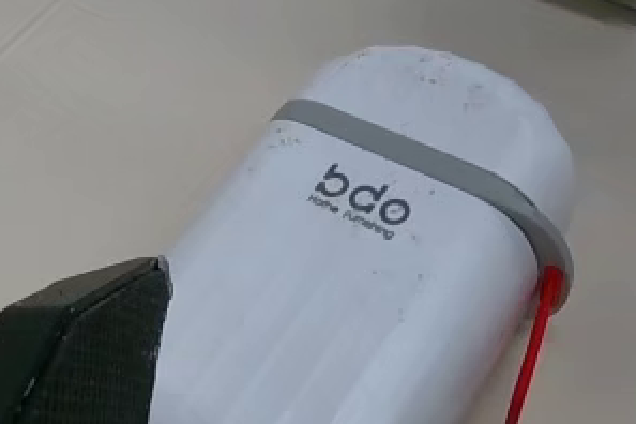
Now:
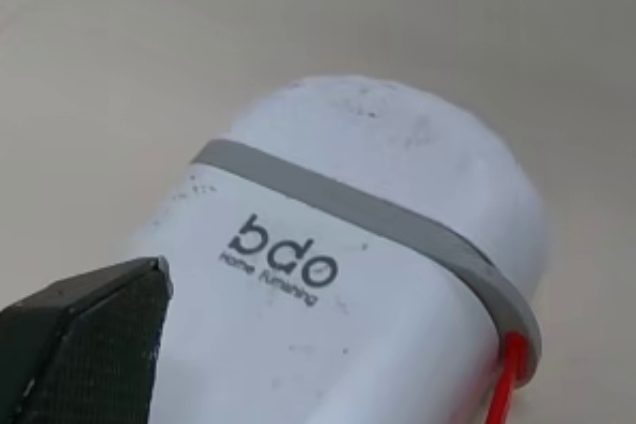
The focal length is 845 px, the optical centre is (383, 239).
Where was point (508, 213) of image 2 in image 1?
[548, 165]
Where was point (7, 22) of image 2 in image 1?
out of view
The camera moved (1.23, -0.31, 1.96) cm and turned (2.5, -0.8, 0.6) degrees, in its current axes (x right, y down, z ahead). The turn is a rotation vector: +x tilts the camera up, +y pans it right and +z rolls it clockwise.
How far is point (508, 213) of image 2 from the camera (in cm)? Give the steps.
In image 1: (548, 165)
Lens distortion: small
Without the rotation = (548, 165) rotated by (-2.5, 0.8, -0.6) degrees = (559, 200)
Disparity in x = 559 - 508 = 51 px
Pixels from centre = 559 - 383 = 176 px
Depth = (focal length · move right - pixels from centre · move ahead) / disparity = (845 · 1.23 - 176 · 1.96) / 51 = (1039.35 - 344.96) / 51 = 694.39 / 51 = 13.6 cm
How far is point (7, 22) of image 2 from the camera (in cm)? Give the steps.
In image 1: out of view, so can't triangulate
Estimated depth ≈ 22.8 cm
